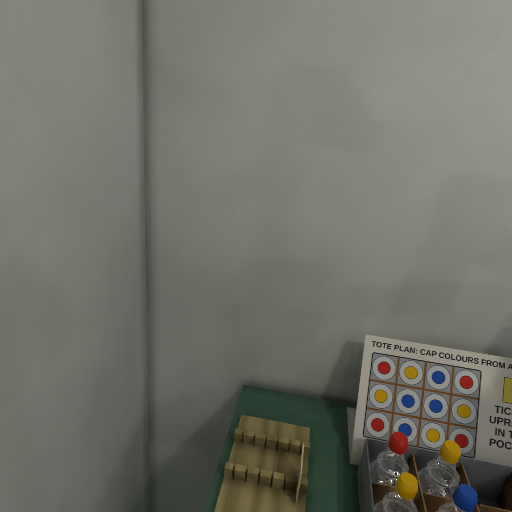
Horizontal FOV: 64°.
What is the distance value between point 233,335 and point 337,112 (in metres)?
0.643

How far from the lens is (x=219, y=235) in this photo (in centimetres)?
104.7

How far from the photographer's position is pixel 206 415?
1266 millimetres

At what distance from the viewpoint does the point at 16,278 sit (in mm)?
627

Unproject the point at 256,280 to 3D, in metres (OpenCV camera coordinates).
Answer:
(0.001, 0.065, 1.074)

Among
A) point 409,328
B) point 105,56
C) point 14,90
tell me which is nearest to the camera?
point 14,90

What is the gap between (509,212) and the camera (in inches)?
35.69

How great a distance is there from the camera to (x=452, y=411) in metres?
0.948

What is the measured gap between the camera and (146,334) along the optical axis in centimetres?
119.4

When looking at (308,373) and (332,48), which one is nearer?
(332,48)

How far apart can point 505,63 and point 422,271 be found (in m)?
0.467

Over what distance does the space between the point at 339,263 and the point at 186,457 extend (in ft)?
2.780

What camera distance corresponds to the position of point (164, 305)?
3.777ft

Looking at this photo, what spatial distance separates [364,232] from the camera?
3.212 ft

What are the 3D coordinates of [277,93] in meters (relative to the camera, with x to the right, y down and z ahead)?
(0.048, -0.361, 0.904)

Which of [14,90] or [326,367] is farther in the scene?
[326,367]

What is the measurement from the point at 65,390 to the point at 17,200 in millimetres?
405

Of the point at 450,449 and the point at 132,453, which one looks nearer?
the point at 450,449

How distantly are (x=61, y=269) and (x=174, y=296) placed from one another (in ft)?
1.397

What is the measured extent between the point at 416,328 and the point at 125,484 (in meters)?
0.947

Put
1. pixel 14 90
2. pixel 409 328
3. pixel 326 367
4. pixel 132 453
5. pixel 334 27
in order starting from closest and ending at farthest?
pixel 14 90 → pixel 334 27 → pixel 409 328 → pixel 326 367 → pixel 132 453

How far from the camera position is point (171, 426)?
1307 millimetres

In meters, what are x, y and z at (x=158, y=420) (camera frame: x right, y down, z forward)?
(-0.314, 0.529, 1.308)
